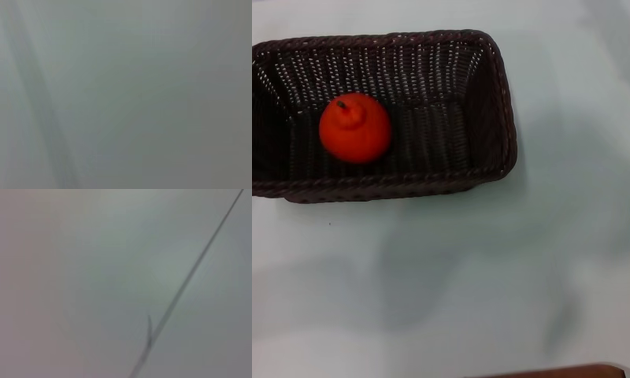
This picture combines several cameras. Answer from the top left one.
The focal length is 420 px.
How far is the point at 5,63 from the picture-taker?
32.1 centimetres

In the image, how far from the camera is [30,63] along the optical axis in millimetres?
319

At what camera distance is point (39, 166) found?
0.305 m

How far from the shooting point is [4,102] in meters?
0.313

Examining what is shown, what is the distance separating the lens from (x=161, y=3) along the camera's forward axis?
0.322 m

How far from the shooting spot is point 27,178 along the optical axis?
0.985 feet

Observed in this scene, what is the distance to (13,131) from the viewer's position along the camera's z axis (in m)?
0.310
